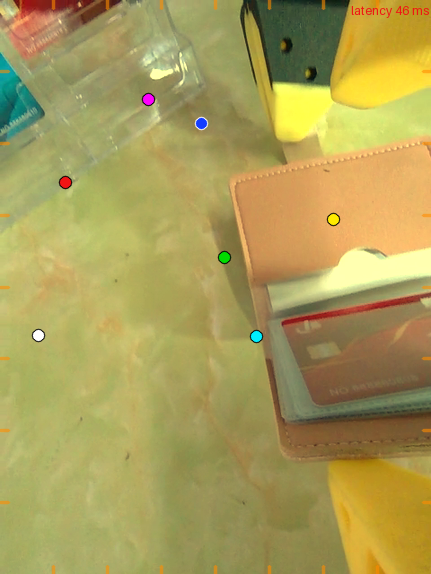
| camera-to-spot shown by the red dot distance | 24.2 cm. |
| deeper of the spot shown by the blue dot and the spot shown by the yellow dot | The spot shown by the blue dot. |
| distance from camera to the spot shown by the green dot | 19.2 cm. |
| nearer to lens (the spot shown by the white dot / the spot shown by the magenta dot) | The spot shown by the white dot. |
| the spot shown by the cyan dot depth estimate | 16.9 cm. |
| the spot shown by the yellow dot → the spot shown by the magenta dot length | 17.9 cm. |
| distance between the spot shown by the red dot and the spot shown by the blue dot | 10.3 cm. |
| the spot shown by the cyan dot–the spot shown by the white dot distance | 11.9 cm. |
